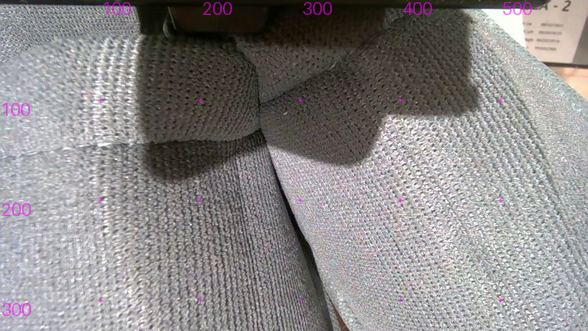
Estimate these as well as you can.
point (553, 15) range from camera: 38.9 centimetres
